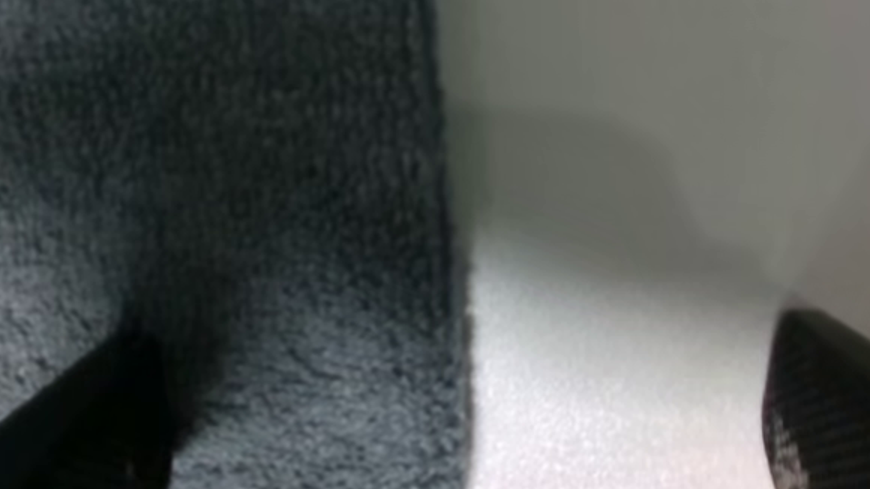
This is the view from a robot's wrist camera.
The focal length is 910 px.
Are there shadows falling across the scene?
Yes, there are.
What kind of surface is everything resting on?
A plain, whitish, smooth surface.
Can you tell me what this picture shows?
A close-up of a dark grey, fuzzy cloth lying on a pale, smooth surface, with dark gripper fingertips at the lower corners.
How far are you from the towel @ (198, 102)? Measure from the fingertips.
5.2 centimeters
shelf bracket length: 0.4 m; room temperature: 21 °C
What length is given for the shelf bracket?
0.4 m
